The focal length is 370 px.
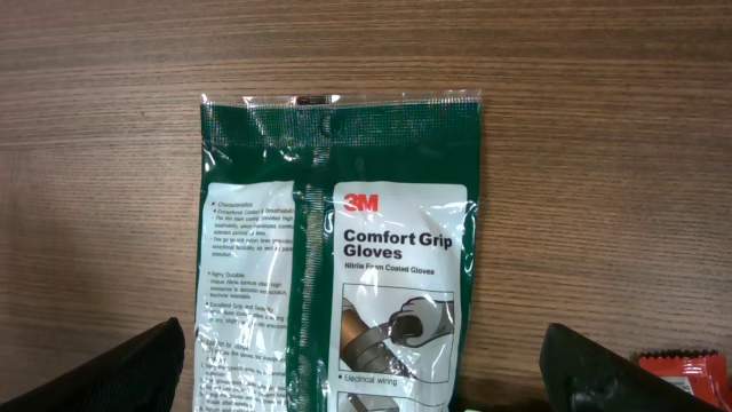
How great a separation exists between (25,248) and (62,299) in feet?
0.13

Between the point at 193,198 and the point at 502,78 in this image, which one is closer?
the point at 502,78

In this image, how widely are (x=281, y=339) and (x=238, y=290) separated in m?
0.03

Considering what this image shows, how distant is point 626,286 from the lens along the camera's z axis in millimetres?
164

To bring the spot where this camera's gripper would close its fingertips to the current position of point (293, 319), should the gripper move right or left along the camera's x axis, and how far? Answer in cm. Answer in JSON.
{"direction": "left", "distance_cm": 3.2}

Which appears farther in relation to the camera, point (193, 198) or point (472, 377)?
point (193, 198)

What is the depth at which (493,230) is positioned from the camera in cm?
17.5

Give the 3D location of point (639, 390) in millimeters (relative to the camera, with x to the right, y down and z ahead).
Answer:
(47, 32, 63)

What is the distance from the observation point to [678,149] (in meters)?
0.16

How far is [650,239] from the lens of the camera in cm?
16.4

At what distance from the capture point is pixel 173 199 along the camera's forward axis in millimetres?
203

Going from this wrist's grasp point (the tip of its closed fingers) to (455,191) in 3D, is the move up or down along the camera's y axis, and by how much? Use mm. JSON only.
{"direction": "up", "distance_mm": 41}

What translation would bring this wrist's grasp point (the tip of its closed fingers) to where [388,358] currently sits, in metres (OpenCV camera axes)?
(0.012, 0.033, 0.069)

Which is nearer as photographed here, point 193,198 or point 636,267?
point 636,267

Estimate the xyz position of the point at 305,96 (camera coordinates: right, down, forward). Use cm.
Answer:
(-2.9, -5.5, 18.9)

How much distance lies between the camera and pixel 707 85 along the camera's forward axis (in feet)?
0.54

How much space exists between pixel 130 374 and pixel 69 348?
18.8cm

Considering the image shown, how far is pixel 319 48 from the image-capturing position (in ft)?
0.64

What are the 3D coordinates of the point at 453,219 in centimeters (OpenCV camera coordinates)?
(4.1, 0.6, 16.7)

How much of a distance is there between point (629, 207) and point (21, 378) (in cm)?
33.7

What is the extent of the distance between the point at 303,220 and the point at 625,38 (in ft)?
0.57

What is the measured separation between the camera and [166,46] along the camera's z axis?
21.0 centimetres

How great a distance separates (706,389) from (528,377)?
0.07m

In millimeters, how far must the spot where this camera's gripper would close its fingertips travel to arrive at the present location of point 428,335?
77

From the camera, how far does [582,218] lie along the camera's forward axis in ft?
0.55
